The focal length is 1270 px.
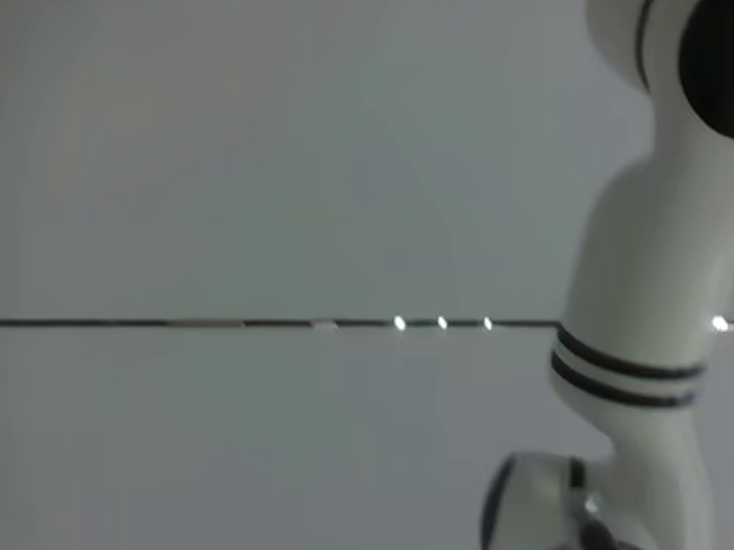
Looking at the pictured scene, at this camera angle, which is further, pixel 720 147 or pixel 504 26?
pixel 504 26

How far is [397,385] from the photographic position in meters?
0.80

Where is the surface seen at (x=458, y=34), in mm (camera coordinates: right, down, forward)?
(55, -143, 765)

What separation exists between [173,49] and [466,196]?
0.20 m

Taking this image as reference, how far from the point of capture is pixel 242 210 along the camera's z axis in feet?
2.52

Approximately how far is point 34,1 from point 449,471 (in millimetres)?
372

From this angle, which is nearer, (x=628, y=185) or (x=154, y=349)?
(x=628, y=185)

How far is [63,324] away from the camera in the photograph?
770 mm

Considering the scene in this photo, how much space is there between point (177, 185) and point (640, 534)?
0.39 metres

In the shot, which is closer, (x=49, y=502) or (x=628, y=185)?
(x=628, y=185)

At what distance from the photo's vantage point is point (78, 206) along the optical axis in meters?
0.76

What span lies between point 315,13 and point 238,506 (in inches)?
11.91

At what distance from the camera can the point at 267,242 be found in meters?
0.78

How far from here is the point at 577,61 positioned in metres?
0.78

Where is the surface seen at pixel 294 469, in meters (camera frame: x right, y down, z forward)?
(-0.045, 0.121, 0.789)

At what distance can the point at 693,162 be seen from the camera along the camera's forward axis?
429 mm

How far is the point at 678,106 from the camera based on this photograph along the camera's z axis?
422 millimetres

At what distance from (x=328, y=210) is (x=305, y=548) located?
212 millimetres

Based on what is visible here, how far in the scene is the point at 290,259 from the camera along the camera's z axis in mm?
779

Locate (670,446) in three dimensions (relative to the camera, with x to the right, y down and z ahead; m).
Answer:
(0.113, 0.064, 0.469)

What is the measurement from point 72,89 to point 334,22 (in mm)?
156
